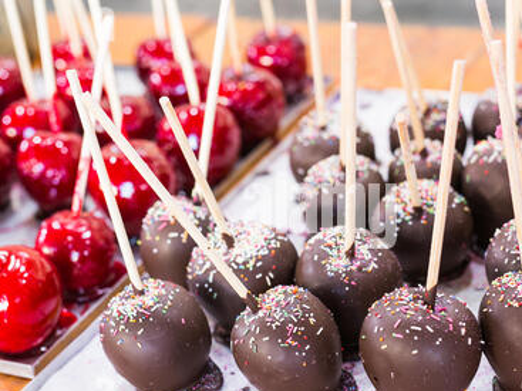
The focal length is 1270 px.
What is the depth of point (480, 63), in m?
1.216
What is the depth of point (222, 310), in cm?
83.4
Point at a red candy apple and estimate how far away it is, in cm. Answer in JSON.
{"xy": [132, 181], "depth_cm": 94.7}
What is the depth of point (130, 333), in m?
0.775
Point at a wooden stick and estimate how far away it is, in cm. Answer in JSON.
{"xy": [349, 134], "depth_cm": 77.0}
